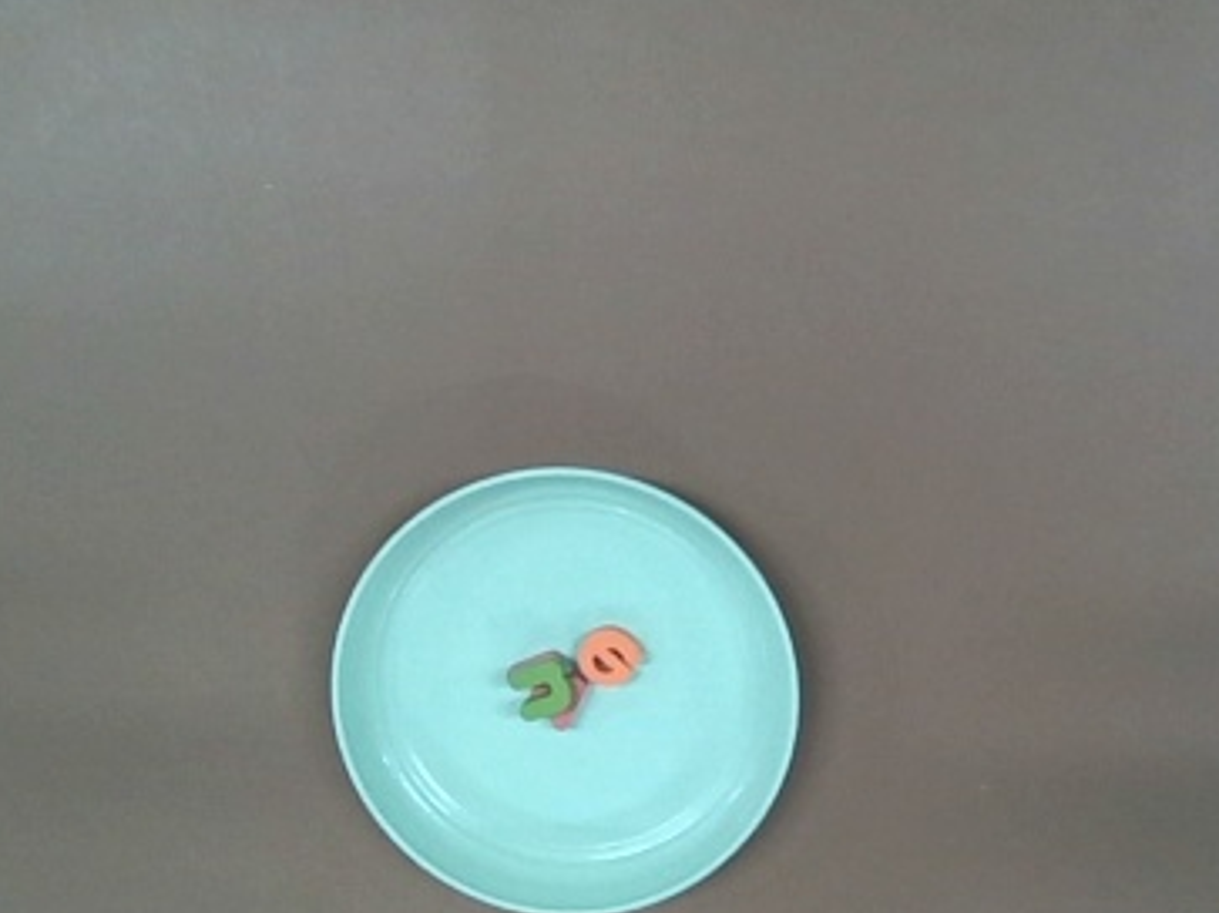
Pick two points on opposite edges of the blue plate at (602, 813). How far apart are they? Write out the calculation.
Actual span ≈ 19.9 cm
Edges: (334, 693), (797, 693)
Span in pixels = 797 - 334 = 463 px
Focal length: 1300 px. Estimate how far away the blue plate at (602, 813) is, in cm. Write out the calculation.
Distance = focal length · actual span / span in pixels = 1300 · 19.9 / 463 = 55.9 cm
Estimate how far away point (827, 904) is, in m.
0.589
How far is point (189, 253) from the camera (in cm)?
54.8
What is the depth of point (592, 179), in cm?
53.5
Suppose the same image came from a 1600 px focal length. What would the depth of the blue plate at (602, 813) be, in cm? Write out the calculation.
Distance = focal length · actual span / span in pixels = 1600 · 19.9 / 463 = 68.8 cm
